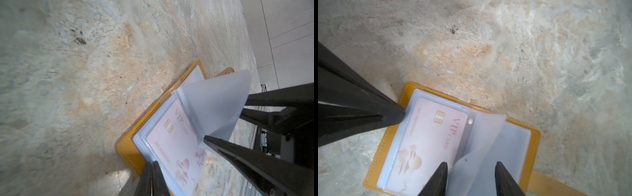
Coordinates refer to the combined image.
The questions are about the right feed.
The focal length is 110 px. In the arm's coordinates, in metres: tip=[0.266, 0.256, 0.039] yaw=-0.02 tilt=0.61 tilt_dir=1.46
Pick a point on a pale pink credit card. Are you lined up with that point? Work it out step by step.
Pale pink credit card: at (433, 141)
Going straight down, the gripper lands at: (466, 158)
Offset right in the image ≈ -0.033 m
Offset up in the image ≈ 0.019 m
Image right, in the arm's axes = (cos(yaw), sin(yaw)) = (cos(-0.02), sin(-0.02)) = (1.000, -0.020)
Image up, in the arm's axes = (-sin(yaw), cos(yaw)) = (0.020, 1.000)
Move = offset right × image right + offset up × image up = -0.033 × (1.000, -0.020) + 0.019 × (0.020, 1.000) = (-0.033, 0.020) m
Target = tip + move = (0.266, 0.256) + (-0.033, 0.020) = (0.233, 0.276) m
Distance to move = √((-0.033)² + 0.020²) = 0.039 m
Lined up (within 0.02 m)? 0.039 ≥ 0.02, so no
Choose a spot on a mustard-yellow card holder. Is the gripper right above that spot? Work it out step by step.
Mustard-yellow card holder: at (536, 141)
Going straight down, the gripper lands at: (466, 158)
Offset right in the image ≈ 0.083 m
Offset up in the image ≈ 0.016 m
Image right, in the arm's axes = (cos(yaw), sin(yaw)) = (cos(-0.02), sin(-0.02)) = (1.000, -0.020)
Image up, in the arm's axes = (-sin(yaw), cos(yaw)) = (0.020, 1.000)
Move = offset right × image right + offset up × image up = 0.083 × (1.000, -0.020) + 0.016 × (0.020, 1.000) = (0.083, 0.014) m
Target = tip + move = (0.266, 0.256) + (0.083, 0.014) = (0.349, 0.270) m
Distance to move = √(0.083² + 0.014²) = 0.084 m
Lined up (within 0.02 m)? 0.084 ≥ 0.02, so no
